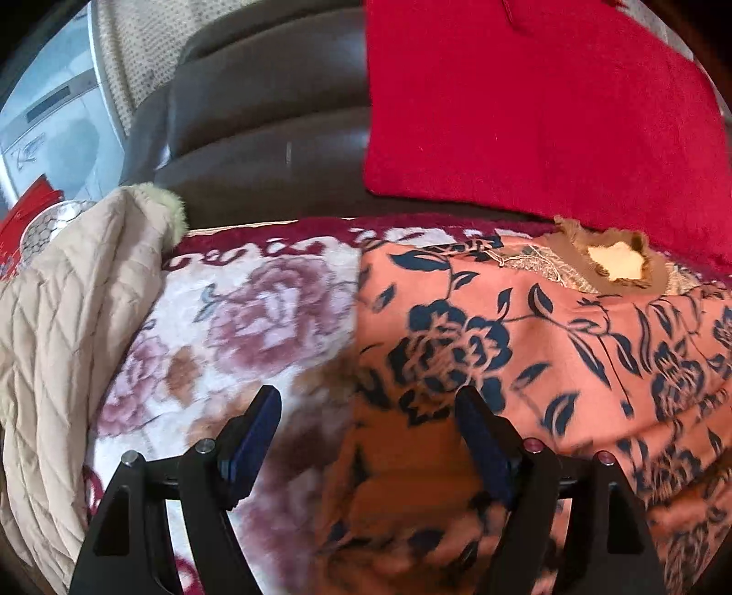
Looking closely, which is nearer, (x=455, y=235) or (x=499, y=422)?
(x=499, y=422)

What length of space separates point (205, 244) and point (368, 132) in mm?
253

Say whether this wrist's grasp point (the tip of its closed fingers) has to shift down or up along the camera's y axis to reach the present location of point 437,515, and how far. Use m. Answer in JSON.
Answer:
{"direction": "down", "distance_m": 0.041}

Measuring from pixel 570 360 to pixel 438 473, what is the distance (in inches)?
3.29

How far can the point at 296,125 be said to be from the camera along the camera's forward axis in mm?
295

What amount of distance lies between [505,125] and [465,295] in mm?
256

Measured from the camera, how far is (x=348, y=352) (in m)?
0.174

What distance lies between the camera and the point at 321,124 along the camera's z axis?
0.285m

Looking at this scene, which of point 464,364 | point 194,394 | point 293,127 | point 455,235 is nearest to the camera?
point 464,364

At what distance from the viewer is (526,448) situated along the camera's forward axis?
2.64 inches

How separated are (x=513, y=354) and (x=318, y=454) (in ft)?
0.361

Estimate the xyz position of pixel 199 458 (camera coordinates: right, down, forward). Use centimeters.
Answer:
(-4.8, 4.2, 6.3)

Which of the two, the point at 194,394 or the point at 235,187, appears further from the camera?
the point at 235,187

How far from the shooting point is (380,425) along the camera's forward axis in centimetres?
11.1

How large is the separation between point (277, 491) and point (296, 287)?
0.507ft

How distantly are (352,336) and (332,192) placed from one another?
20.5 centimetres

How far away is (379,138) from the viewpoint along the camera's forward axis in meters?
0.272

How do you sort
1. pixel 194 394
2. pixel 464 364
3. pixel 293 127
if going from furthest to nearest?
1. pixel 293 127
2. pixel 194 394
3. pixel 464 364

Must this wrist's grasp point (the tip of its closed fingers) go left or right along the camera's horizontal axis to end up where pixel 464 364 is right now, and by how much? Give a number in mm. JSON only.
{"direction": "right", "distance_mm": 46}

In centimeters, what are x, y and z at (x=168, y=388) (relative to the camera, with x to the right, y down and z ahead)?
(-15.2, 5.8, 17.2)

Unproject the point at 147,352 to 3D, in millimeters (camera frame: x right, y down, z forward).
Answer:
(-204, 37, 202)

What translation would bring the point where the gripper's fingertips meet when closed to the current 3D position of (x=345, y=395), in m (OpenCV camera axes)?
(-0.011, 0.012, 0.022)

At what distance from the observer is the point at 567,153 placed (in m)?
0.233

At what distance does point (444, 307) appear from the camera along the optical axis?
144 mm

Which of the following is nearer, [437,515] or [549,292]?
[437,515]

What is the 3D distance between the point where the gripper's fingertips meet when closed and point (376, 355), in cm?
1.6

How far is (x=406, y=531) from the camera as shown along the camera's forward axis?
8.2cm
